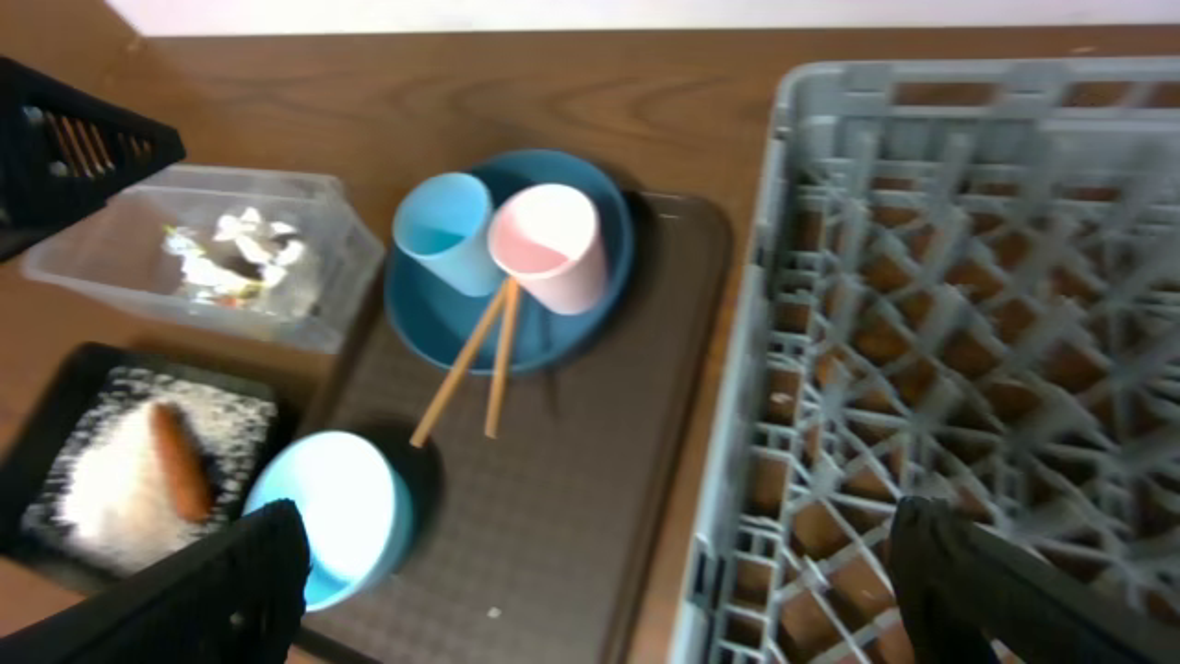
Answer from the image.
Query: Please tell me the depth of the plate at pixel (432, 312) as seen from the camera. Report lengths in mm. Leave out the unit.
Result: 505
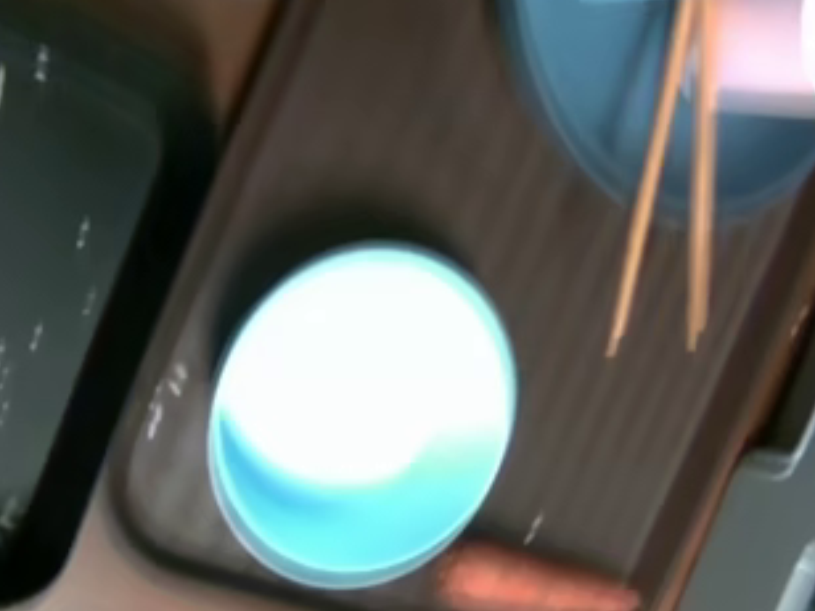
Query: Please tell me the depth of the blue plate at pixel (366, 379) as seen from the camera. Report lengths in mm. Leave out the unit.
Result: 349
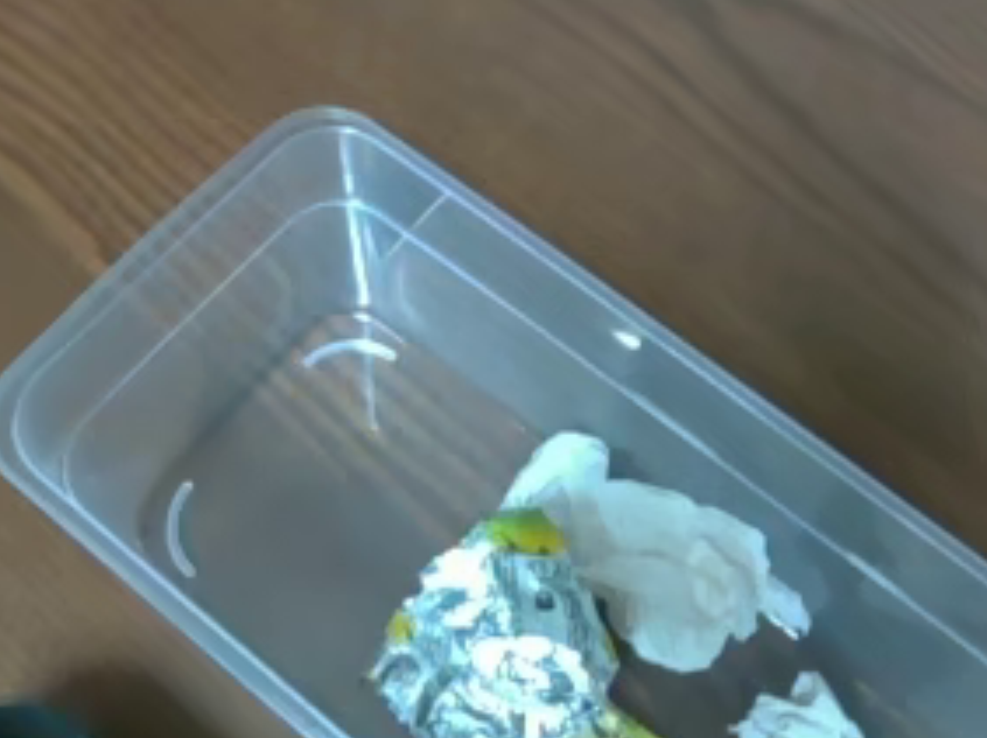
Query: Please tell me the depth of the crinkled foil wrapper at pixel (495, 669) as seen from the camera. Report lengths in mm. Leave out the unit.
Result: 315
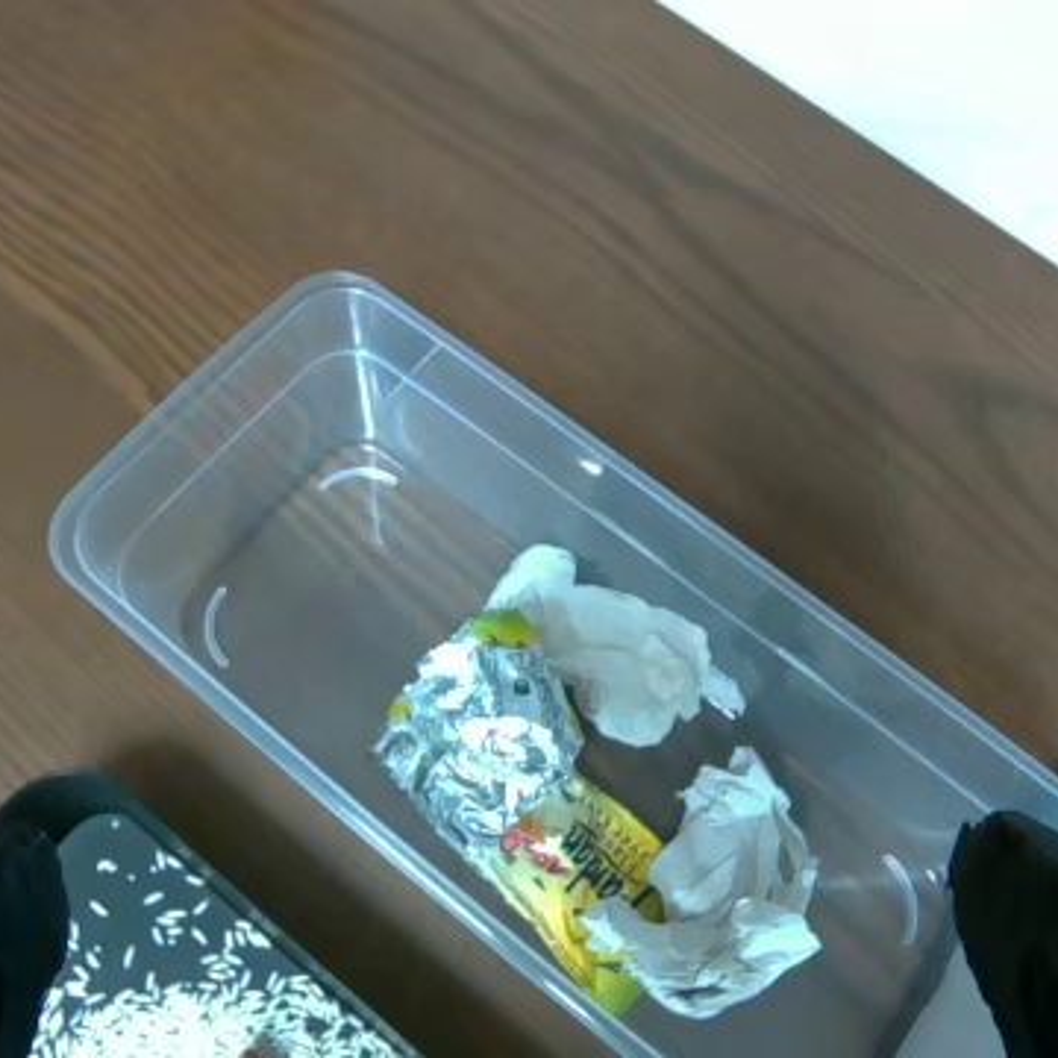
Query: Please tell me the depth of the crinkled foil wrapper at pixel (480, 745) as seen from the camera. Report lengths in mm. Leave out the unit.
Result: 315
